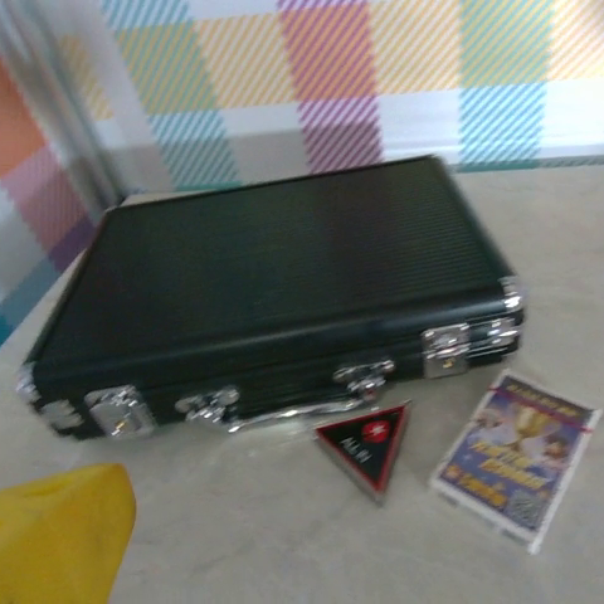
Q1. In the sentence 'the black case at column 234, row 308 is ___ than the small printed card at column 507, row 468', which word makes the sentence true, bigger or smaller?
A1. bigger

Q2. On a centred gripper, which side is a bumper pad against the small printed card at column 507, row 468 least needed, left or right?
A2. left

